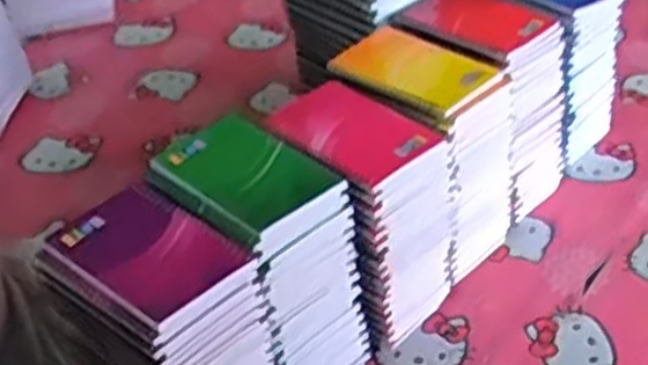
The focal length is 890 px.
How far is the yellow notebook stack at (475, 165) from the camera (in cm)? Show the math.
Edges: (378, 27), (505, 240)
Actual span: about 22.6 cm
Span in pixels = sqrt((505 - 378)^2 + (240 - 27)^2) = 248 px
Depth = focal length * actual span / span in pixels = 890 * 22.6 / 248 = 81.1 cm
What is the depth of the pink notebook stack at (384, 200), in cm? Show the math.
Edges: (322, 83), (436, 310)
Actual span: about 21.7 cm
Span in pixels = sqrt((436 - 322)^2 + (310 - 83)^2) = 254 px
Depth = focal length * actual span / span in pixels = 890 * 21.7 / 254 = 76.0 cm
